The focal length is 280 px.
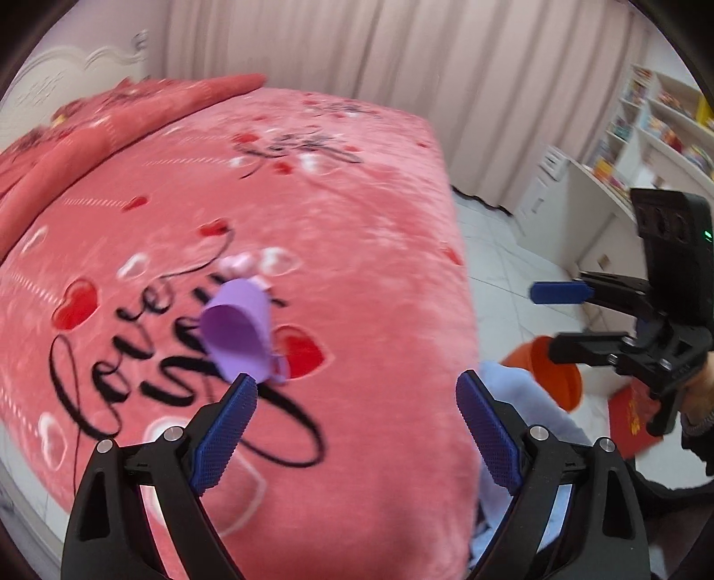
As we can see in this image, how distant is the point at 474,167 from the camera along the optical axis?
1.624 m

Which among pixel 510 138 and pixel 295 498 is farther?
pixel 510 138

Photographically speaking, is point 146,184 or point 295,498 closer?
point 295,498

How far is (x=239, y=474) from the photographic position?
6.51 inches

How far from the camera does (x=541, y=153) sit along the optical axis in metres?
1.306

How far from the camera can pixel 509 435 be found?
67mm

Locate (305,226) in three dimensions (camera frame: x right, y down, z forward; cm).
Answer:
(-6.7, -11.1, 36.2)

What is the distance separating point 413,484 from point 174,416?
0.677ft

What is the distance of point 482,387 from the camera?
0.094m

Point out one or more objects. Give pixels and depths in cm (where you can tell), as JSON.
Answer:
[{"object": "pink bed", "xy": [357, 232], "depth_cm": 37.6}, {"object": "orange bin", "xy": [554, 375], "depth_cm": 60.1}, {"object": "purple ribbed paper cup", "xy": [241, 333], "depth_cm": 21.2}, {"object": "red booklet", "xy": [634, 420]}]

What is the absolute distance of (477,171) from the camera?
163.7 centimetres

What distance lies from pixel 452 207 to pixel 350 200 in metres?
0.261

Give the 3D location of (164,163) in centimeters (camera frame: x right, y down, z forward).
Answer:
(-43.2, -32.7, 45.2)

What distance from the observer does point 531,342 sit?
532 mm

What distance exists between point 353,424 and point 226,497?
0.392 ft

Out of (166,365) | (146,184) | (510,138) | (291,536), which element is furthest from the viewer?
(510,138)

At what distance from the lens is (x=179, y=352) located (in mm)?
219

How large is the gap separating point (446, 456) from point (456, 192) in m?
2.033
